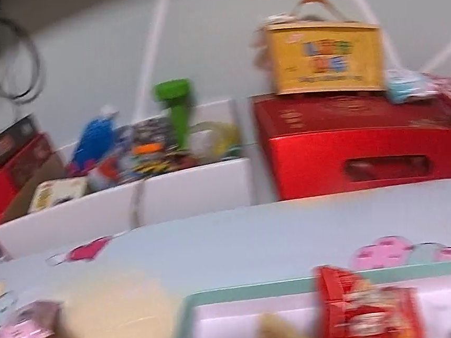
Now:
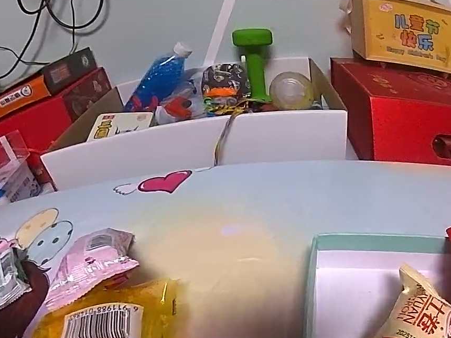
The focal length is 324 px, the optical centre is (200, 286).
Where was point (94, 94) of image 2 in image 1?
[37, 161]
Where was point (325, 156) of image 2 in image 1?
[231, 205]
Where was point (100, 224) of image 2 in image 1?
[36, 293]
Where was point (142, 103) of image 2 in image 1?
[80, 166]
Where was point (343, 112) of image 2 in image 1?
[243, 161]
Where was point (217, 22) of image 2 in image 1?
[140, 77]
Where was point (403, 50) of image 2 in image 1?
[315, 77]
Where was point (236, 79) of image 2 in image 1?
[160, 133]
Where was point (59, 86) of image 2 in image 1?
[4, 157]
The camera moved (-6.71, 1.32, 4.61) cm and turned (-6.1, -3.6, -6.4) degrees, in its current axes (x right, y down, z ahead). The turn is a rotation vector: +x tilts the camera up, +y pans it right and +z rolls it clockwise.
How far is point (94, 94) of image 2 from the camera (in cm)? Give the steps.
Match in image 1: (37, 161)
Lens distortion: too large to triangulate
Depth by eye ≈ 53.3 cm
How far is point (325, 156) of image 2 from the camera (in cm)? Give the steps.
Match in image 1: (231, 205)
Lens distortion: too large to triangulate
Depth by eye ≈ 33.4 cm
